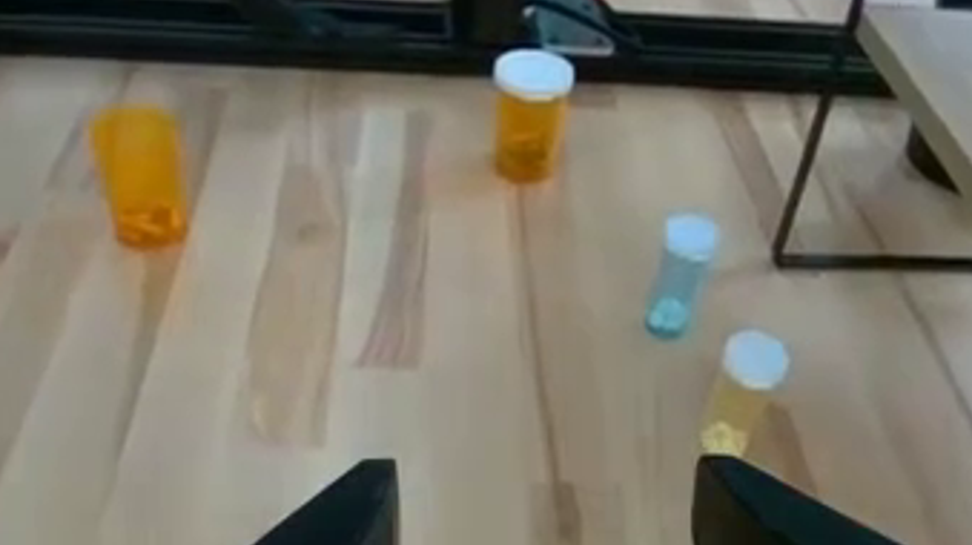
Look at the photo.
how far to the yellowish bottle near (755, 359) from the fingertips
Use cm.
29.6 cm
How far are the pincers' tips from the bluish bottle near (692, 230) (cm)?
35.6 cm
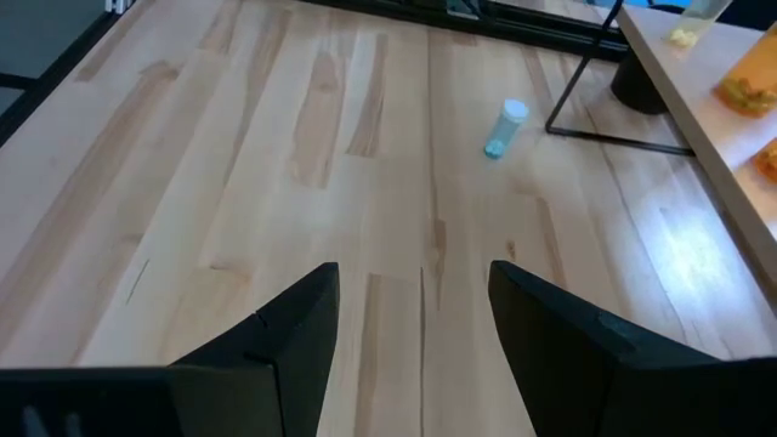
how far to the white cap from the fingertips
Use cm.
31.7 cm
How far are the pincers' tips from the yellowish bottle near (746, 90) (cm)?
30.8 cm
